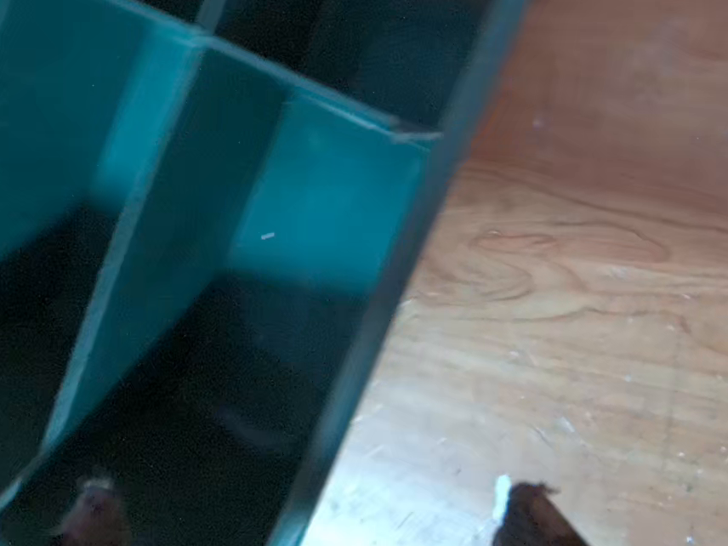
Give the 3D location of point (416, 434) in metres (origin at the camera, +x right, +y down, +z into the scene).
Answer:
(0.015, 0.047, 0.193)

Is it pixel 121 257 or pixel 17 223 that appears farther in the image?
pixel 17 223

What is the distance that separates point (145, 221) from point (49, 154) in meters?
0.065

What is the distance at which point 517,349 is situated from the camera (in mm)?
184

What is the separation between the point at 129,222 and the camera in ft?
0.426

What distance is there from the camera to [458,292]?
7.31 inches

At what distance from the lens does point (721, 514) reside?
0.583ft

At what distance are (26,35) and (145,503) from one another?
0.401ft

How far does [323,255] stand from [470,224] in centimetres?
4.8

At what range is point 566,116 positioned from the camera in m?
0.173

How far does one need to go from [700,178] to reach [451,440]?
0.103 meters

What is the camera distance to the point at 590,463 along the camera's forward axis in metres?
0.183

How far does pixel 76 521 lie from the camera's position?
0.085m

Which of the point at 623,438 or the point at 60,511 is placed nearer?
the point at 60,511

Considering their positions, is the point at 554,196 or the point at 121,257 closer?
the point at 121,257

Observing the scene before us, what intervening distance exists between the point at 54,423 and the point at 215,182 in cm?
7.0

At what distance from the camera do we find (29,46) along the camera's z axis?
14.5 centimetres

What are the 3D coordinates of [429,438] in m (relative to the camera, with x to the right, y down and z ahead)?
(0.019, 0.047, 0.193)

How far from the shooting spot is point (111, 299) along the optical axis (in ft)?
0.445

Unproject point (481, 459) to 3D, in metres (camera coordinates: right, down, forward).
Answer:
(0.035, 0.052, 0.190)

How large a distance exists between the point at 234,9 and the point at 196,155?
3.6cm
